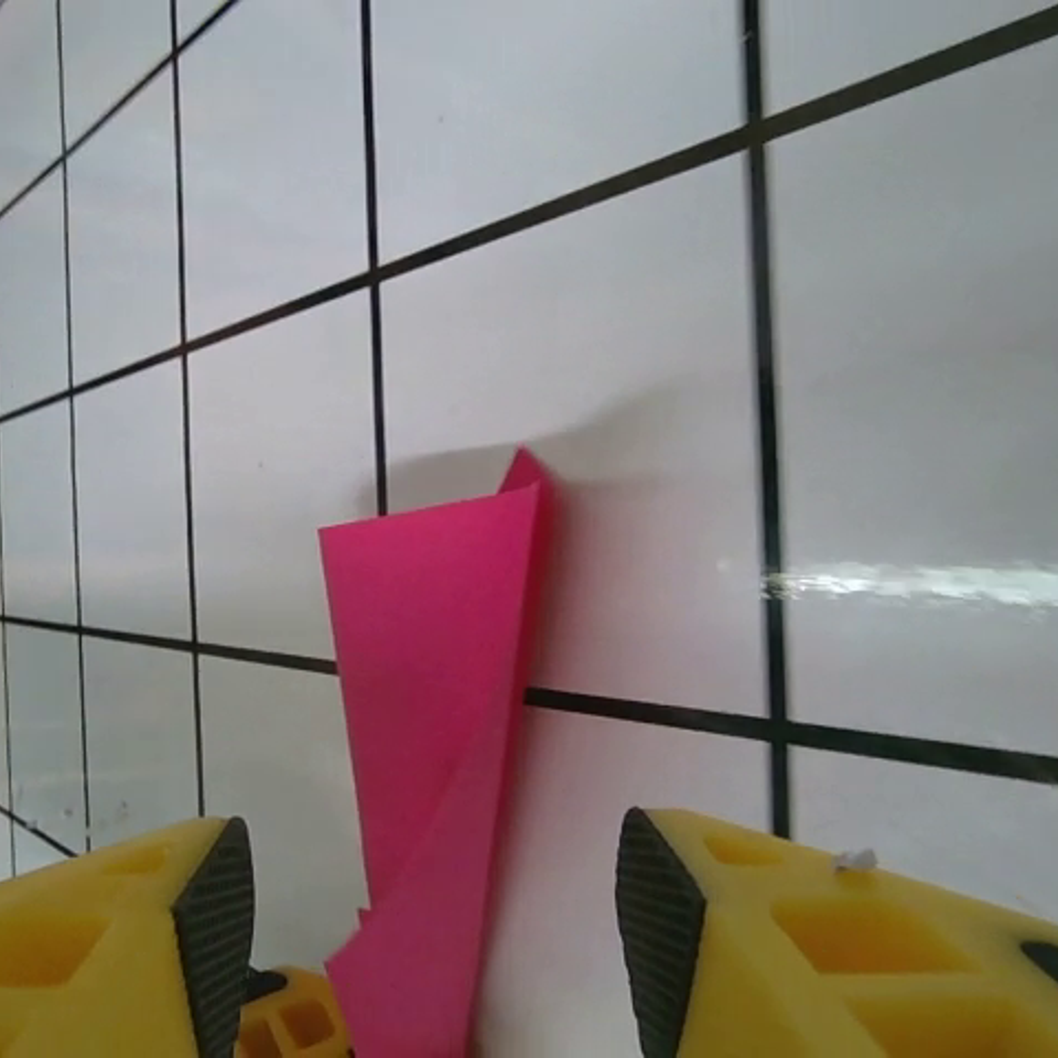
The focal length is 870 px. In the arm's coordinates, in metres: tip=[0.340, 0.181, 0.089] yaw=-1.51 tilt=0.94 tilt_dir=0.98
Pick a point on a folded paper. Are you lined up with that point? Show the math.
Folded paper: pixel (439, 706)
Where the gripper would land if lowered straight down: (776, 751)
Error right in the picture ~ -0.078 m
Error up in the picture ~ 0.001 m
Picture right, in the arm's axes = (cos(yaw), sin(yaw)) = (cos(-1.51), sin(-1.51)) = (0.061, -0.998)
Picture up, in the arm's axes = (-sin(yaw), cos(yaw)) = (0.998, 0.061)
Move = error right * picture right + error up * picture up = -0.078 * (0.061, -0.998) + 0.001 * (0.998, 0.061) = (-0.004, 0.078) m
Goal = tip + move = (0.340, 0.181) + (-0.004, 0.078) = (0.336, 0.259) m
Length of the move = sqrt((-0.004)**2 + 0.078**2) = 0.078 m
Lined up (within 0.02 m)? 0.078 >= 0.02, so no
